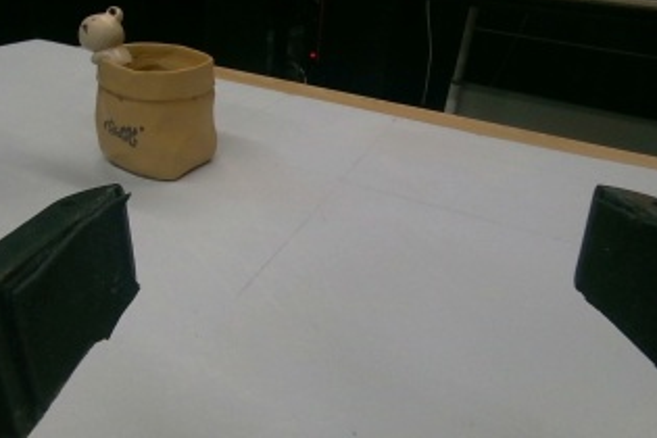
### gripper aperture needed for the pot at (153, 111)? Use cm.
7.8 cm

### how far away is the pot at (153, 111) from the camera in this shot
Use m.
0.288 m

